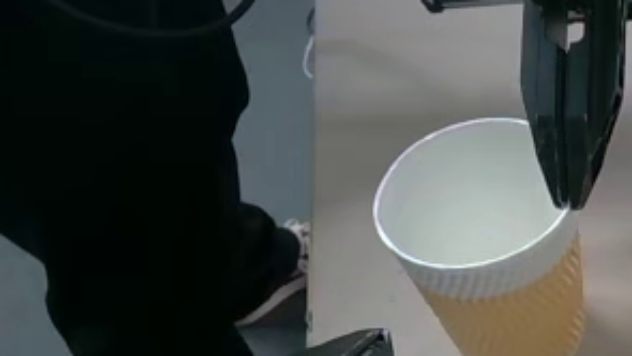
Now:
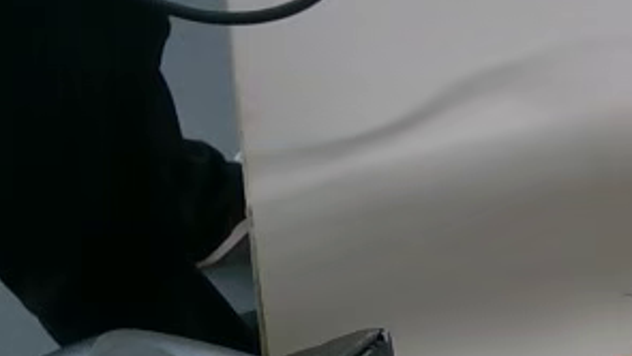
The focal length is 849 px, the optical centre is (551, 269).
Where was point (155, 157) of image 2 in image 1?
[210, 225]
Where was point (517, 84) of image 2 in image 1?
[574, 221]
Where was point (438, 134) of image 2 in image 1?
hidden
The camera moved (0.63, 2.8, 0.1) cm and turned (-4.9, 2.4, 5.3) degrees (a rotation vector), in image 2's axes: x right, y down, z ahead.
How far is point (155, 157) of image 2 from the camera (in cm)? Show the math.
In image 1: (210, 225)
Lens distortion: small
With the camera's turn undone = (210, 225) rotated by (4.9, -2.4, -5.3) degrees = (159, 185)
Shift in y = 185 - 157 = 28 px
Pixels from centre = 185 - 269 = -84 px
Depth = (focal length × move down - pixels from centre × move ahead) / shift = (849 × 2.8 - (-84) × 0.1) / 28 = (2377.2 - (-8.4)) / 28 = 2385.6 / 28 = 85.2 cm
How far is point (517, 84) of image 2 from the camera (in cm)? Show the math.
In image 1: (574, 221)
Lens distortion: small
With the camera's turn undone = (574, 221) rotated by (4.9, -2.4, -5.3) degrees = (531, 147)
Shift in y = 147 - 84 = 63 px
Pixels from centre = 147 - 269 = -122 px
Depth = (focal length × move down - pixels from centre × move ahead) / shift = (849 × 2.8 - (-122) × 0.1) / 63 = (2377.2 - (-12.2)) / 63 = 2389.4 / 63 = 37.9 cm
